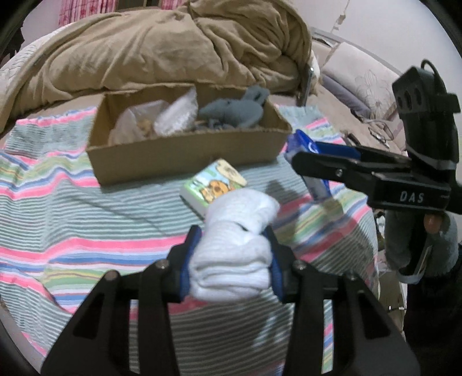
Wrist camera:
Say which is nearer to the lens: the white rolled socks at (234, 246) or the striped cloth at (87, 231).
white rolled socks
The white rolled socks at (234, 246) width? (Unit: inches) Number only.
1.6
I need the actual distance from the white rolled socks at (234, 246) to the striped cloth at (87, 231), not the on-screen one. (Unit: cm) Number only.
15.9
